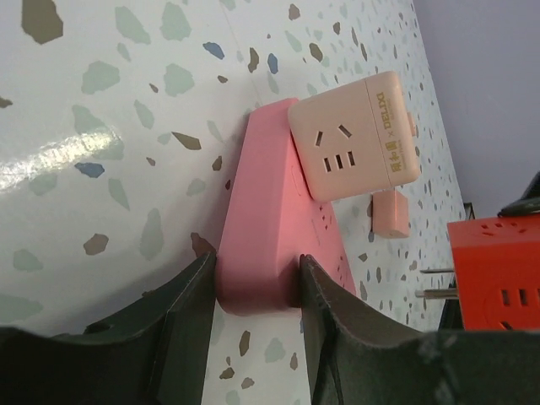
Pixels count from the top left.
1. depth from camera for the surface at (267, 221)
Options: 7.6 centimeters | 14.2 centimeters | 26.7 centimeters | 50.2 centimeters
14.2 centimeters
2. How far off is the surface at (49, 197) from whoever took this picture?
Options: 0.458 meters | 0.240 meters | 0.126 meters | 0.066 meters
0.126 meters
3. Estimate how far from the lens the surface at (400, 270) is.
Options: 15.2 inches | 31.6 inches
15.2 inches
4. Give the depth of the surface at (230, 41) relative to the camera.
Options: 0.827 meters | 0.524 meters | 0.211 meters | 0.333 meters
0.211 meters
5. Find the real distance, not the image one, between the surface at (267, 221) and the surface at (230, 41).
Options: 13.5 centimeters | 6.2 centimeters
13.5 centimeters
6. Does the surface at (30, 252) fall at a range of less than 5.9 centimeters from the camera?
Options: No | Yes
No
